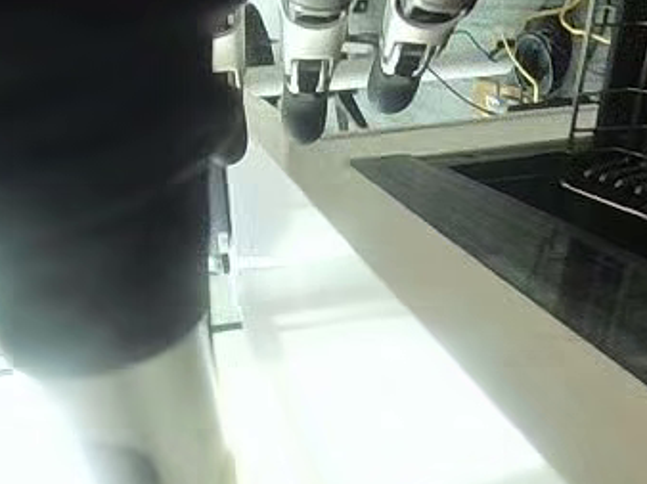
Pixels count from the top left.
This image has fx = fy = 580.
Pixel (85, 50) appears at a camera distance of 2.0 inches.
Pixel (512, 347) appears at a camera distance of 4.7 inches.
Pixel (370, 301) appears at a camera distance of 6.8 inches.
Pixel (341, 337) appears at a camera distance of 8.7 inches.
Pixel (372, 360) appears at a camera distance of 7.3 inches.
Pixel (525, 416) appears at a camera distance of 3.9 inches.
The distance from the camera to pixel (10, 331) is 2.3 inches.
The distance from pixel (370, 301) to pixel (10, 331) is 4.9 inches.
